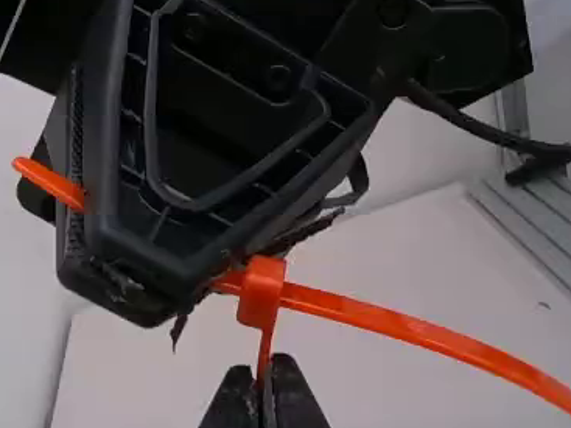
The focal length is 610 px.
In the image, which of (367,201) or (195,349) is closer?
(195,349)

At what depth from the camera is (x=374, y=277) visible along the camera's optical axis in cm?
88.5

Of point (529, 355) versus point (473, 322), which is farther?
point (473, 322)

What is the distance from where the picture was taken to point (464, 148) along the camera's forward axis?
39.94 inches

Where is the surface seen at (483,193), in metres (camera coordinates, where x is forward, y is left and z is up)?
(0.949, -0.304, 0.033)

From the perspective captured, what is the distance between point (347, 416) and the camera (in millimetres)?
691

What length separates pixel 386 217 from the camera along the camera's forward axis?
1.004 metres

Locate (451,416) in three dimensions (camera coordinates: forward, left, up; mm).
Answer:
(656, -173, -210)

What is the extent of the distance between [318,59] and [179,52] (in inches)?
1.43

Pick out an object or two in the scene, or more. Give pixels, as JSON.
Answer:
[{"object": "strap", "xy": [456, 347]}]

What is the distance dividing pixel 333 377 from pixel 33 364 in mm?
414

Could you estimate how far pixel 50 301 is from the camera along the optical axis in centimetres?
95.9

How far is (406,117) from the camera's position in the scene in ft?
3.184

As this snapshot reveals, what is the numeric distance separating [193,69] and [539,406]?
0.621 metres

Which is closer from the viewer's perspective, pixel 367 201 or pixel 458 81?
pixel 458 81

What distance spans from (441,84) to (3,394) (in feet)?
2.288

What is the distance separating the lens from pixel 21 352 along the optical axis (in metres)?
0.808

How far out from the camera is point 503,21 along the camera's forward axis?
234 millimetres
